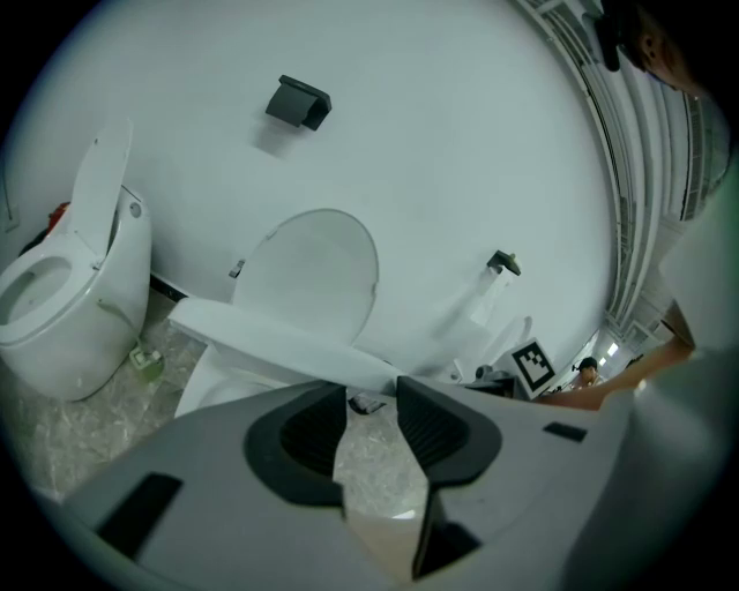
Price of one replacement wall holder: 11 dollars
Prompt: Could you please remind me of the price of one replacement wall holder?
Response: One replacement wall holder costs 11 dollars.

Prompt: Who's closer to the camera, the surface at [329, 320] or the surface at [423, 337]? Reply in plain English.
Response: Between the surface at [329, 320] and the surface at [423, 337], the lens is nearest to the surface at [329, 320].

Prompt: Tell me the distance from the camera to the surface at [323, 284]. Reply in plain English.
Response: The surface at [323, 284] has a depth from the camera of 0.430 metres.

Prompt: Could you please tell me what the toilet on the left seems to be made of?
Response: Glossy white ceramic, it seems.

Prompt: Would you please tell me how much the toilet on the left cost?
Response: Sorry, the photo can't show that.

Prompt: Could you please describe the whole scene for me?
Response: This is a wide fisheye view of a white-walled space with toilets standing on a marbled grey floor. Dark fixtures are mounted on the wall, and a black-and-white square marker is visible on the right. A gripper with dark jaws fills the lower part of the view, and people can be seen towards the right edge.

